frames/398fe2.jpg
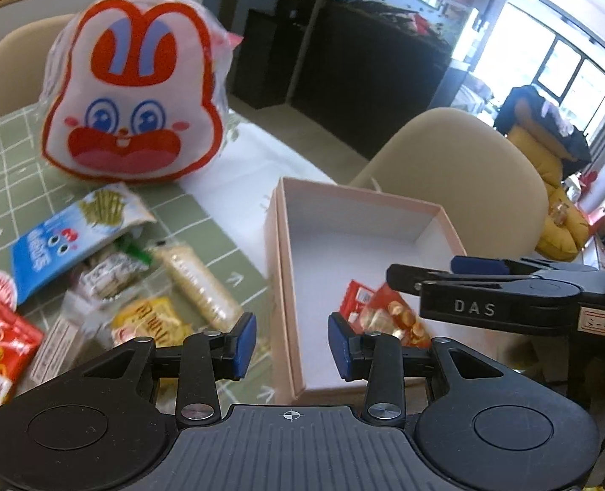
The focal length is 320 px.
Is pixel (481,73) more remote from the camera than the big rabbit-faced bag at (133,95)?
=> Yes.
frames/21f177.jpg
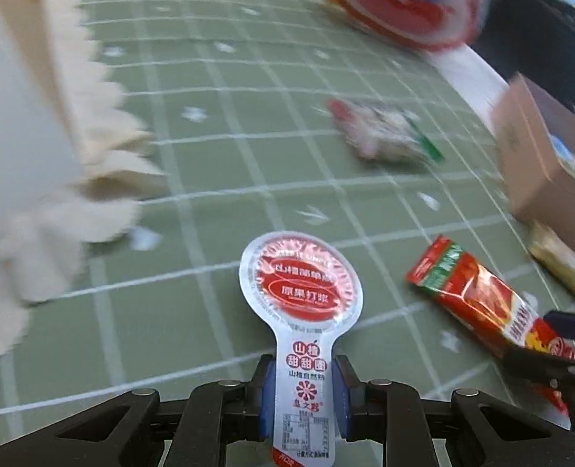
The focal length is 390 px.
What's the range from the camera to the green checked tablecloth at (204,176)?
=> 22.6 centimeters.
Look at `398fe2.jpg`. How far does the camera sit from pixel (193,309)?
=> 25.2 centimeters.
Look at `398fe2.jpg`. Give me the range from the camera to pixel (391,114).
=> 181.2 centimeters.
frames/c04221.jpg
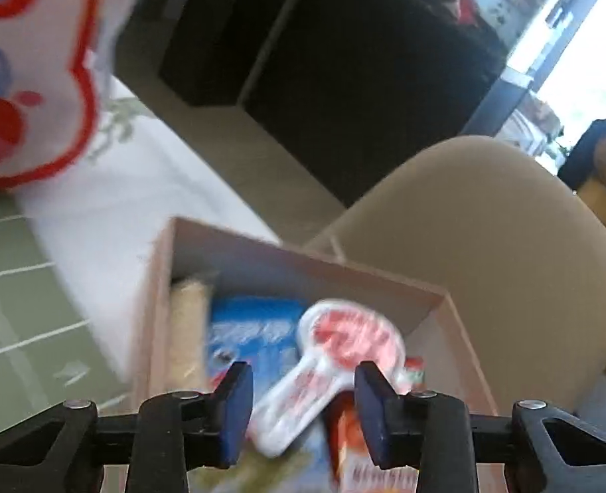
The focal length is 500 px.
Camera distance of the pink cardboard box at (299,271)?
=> 29.6 centimeters.
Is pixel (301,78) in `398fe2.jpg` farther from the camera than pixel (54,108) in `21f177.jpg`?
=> Yes.
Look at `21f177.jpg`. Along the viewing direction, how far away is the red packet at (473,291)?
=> 20.8 centimeters.
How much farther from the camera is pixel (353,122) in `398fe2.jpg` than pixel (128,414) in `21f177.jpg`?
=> 195.1 centimeters.
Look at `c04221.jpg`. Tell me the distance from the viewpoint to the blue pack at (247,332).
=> 27.2 centimeters.
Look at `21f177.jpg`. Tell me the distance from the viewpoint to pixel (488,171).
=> 33.3 centimeters.
